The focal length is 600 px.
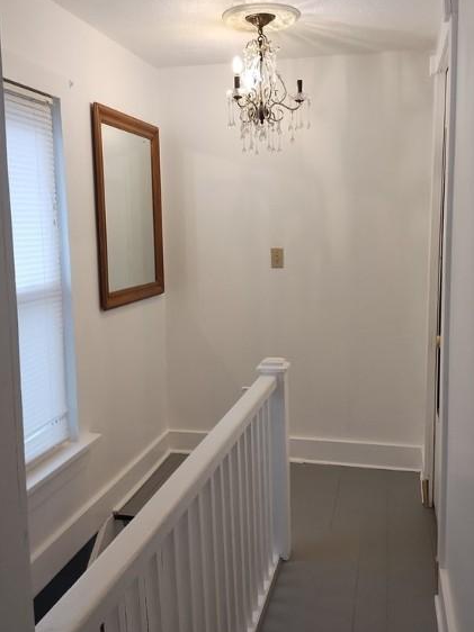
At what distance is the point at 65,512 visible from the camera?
107 inches

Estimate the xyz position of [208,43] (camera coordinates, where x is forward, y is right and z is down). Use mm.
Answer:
(3081, -146, -1416)

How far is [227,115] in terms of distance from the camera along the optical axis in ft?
11.7

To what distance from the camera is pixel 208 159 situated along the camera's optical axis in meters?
3.65

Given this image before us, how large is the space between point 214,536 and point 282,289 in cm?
213

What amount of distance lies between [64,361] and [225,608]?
1.36m

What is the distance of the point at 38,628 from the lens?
954mm

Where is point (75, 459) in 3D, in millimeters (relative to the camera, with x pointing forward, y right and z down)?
(2723, -719, 641)

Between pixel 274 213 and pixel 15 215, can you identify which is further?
pixel 274 213

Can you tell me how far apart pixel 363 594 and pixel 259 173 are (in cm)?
232

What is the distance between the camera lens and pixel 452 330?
6.85 feet

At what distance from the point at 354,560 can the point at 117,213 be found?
79.5 inches

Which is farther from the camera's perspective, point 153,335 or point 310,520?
point 153,335

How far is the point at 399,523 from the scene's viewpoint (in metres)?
2.95

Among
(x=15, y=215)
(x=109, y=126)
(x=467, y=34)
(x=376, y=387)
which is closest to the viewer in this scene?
(x=467, y=34)

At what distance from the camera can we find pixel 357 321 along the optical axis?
3.56m

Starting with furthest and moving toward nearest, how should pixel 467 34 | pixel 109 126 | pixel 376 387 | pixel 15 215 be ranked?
pixel 376 387 > pixel 109 126 > pixel 15 215 > pixel 467 34

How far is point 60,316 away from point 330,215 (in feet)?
5.48

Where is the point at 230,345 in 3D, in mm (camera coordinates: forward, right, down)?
(3794, -42, 186)

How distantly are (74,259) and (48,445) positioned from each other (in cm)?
83

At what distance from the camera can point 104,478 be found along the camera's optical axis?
308cm

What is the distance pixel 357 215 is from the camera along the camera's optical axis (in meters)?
3.46
